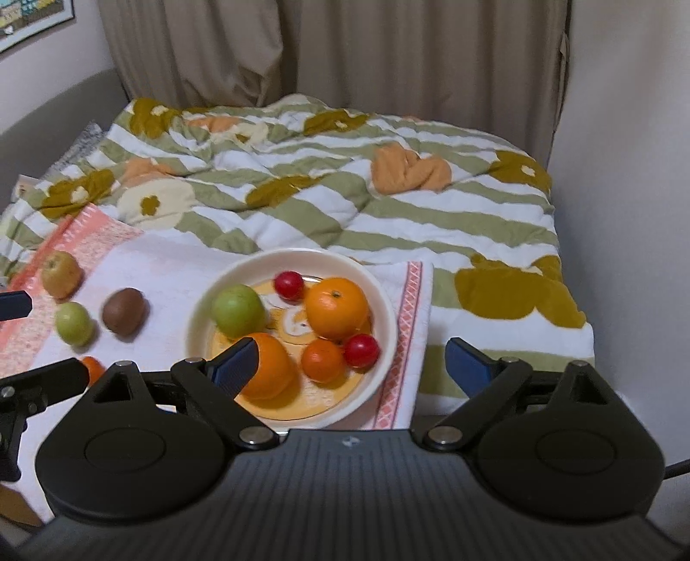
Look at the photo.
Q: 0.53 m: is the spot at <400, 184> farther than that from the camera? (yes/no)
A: Yes.
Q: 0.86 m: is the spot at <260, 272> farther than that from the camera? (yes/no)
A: No.
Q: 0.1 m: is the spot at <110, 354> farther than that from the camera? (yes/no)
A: Yes.
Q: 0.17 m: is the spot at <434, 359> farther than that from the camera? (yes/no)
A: Yes.
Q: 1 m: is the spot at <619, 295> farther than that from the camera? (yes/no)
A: No.
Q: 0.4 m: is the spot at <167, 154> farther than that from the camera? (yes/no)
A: Yes.
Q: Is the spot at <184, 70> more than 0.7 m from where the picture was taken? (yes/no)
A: Yes.
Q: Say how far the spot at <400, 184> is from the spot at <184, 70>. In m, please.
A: That's roughly 1.193 m.
